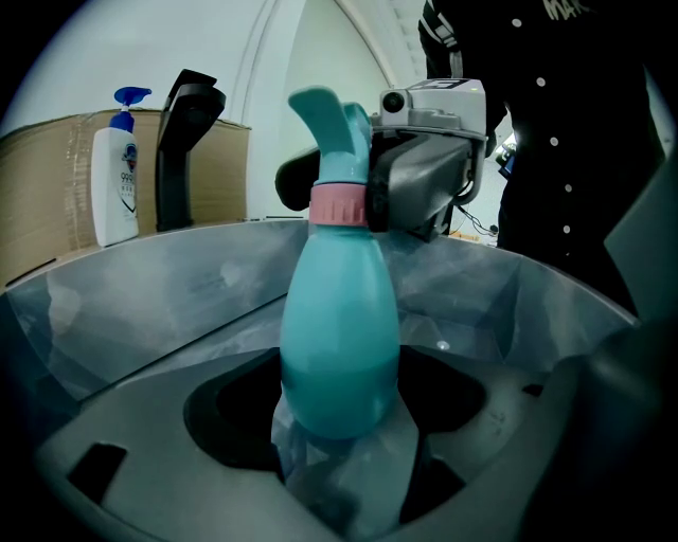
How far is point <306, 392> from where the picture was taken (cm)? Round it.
It's about 6 cm away.
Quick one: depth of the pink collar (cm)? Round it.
Somewhere near 6 cm.
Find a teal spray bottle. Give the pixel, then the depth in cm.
<340, 340>, 6 cm
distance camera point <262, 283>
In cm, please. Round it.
Close to 23 cm.
